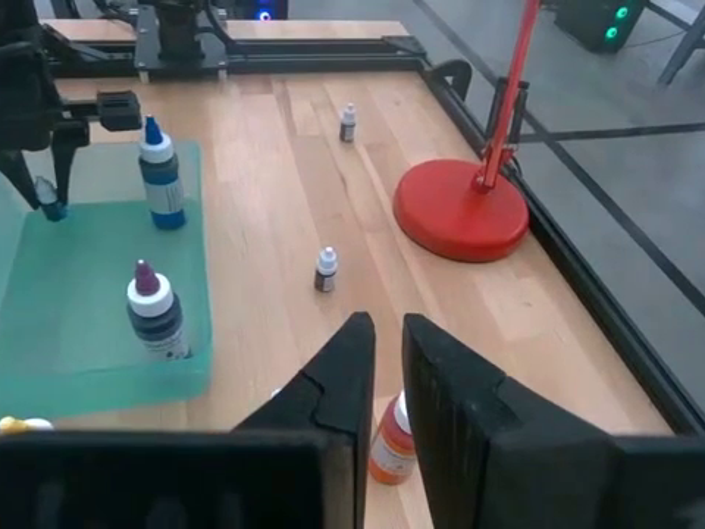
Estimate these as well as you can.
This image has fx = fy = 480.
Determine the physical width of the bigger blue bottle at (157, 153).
Close to 3.1 cm.

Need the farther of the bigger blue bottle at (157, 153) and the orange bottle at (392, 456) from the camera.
It's the bigger blue bottle.

